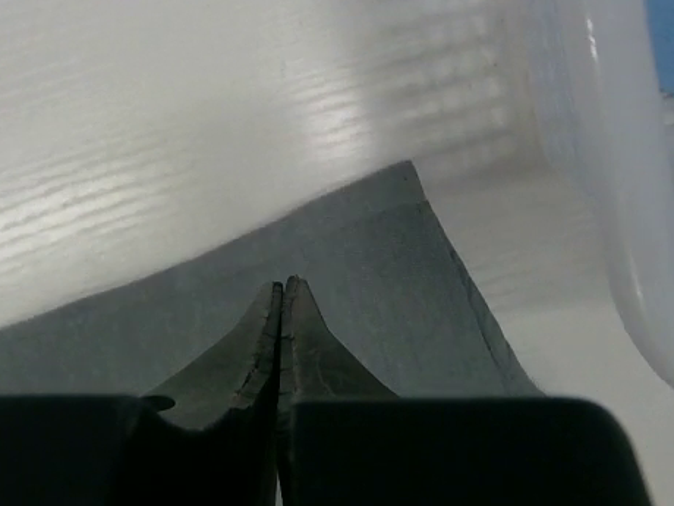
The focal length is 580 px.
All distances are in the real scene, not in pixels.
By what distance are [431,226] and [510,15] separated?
76mm

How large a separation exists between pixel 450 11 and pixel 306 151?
0.067m

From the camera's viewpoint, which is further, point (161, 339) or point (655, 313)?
point (161, 339)

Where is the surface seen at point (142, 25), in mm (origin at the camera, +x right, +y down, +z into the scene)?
(-63, -73, 179)

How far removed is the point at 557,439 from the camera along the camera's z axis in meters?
0.034

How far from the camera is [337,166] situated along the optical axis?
0.639ft

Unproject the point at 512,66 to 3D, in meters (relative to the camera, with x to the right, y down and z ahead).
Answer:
(0.060, -0.064, 0.197)

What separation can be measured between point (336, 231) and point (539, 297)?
0.255 feet

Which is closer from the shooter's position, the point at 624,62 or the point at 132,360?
the point at 624,62

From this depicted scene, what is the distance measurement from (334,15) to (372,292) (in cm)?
9.4

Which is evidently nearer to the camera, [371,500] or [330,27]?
[371,500]

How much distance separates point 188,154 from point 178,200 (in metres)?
0.015

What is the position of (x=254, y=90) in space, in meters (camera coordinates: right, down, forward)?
(-0.027, -0.054, 0.187)

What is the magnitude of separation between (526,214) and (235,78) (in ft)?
0.364

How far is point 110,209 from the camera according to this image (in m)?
0.187

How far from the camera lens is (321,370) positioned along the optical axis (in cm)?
8.9

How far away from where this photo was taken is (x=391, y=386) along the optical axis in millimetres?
208

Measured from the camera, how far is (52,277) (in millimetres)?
188

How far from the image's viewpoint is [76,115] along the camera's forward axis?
0.181 metres

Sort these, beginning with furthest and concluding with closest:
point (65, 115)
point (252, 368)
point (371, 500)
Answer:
1. point (65, 115)
2. point (252, 368)
3. point (371, 500)

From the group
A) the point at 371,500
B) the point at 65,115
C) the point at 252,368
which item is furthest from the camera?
the point at 65,115

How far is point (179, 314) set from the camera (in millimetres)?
196

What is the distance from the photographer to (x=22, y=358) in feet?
0.626
